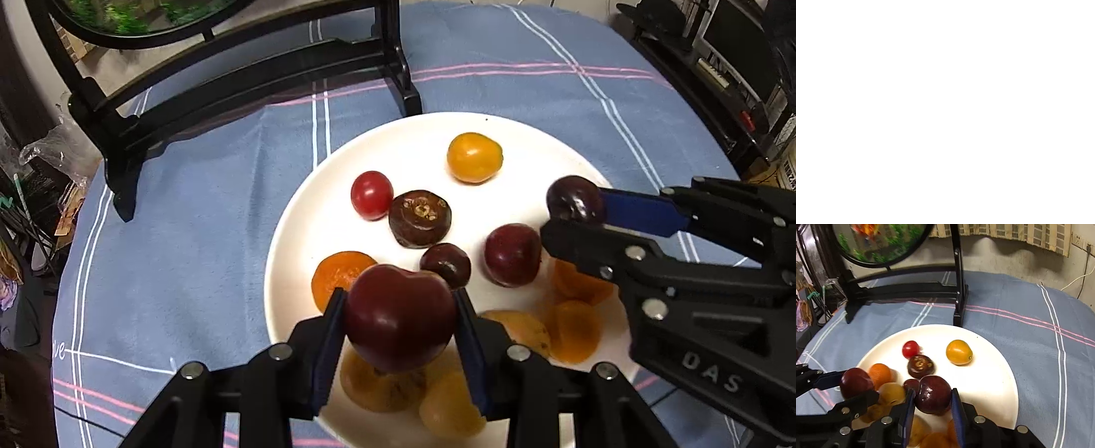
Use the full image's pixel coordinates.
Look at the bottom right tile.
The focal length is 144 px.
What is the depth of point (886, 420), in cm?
7.7
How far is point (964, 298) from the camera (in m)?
0.298
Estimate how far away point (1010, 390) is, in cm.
16.3
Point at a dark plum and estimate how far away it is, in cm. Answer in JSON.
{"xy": [933, 394], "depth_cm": 10.6}
